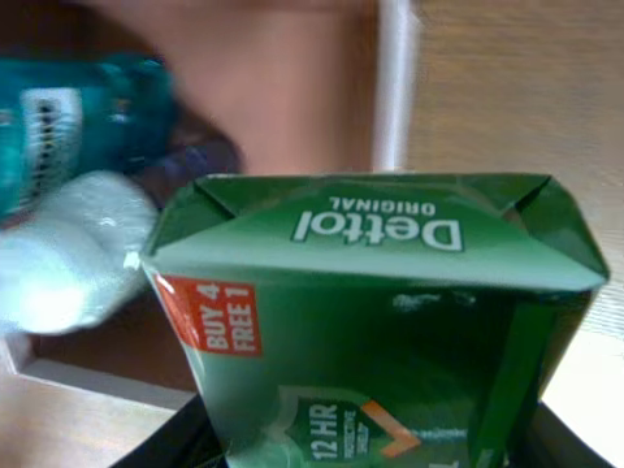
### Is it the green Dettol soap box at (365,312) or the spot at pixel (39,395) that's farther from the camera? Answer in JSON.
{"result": "spot at pixel (39,395)"}

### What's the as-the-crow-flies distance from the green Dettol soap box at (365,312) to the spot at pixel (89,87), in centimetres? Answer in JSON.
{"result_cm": 19.8}

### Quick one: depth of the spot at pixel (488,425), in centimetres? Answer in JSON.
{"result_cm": 5.9}

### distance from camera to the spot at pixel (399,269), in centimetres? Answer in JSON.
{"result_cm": 4.7}

